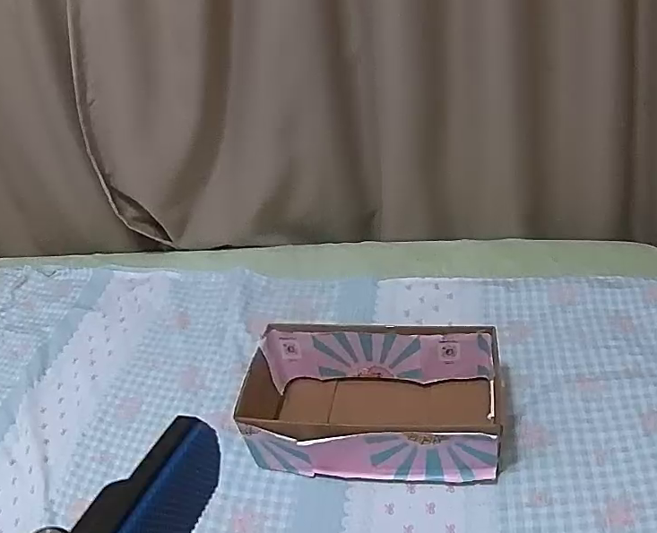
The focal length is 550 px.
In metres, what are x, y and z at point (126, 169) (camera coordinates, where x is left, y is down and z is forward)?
(0.426, -0.196, 1.080)

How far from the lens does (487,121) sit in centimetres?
97.8

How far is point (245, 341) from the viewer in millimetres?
897

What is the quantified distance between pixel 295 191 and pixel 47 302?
60.2 cm

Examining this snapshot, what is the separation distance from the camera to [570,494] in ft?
1.851

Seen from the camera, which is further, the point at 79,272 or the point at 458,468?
the point at 79,272

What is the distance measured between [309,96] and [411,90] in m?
0.191

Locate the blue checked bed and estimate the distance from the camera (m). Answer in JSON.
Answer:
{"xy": [626, 462], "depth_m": 0.576}

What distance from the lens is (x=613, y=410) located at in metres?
0.648

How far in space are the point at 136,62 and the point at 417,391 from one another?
2.575 feet

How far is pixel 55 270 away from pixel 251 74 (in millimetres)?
656

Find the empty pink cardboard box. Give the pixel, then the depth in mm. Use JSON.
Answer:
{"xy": [371, 404], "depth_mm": 745}

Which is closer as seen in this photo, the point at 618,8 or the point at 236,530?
the point at 236,530

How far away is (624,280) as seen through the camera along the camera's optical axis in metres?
0.856

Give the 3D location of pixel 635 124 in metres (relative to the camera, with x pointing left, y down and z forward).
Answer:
(-0.599, -0.289, 0.944)

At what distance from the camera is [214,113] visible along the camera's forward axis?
1042 millimetres

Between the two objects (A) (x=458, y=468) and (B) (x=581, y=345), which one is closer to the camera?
(A) (x=458, y=468)

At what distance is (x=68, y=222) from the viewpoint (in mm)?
1266

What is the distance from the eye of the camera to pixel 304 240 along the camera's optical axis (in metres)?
1.181
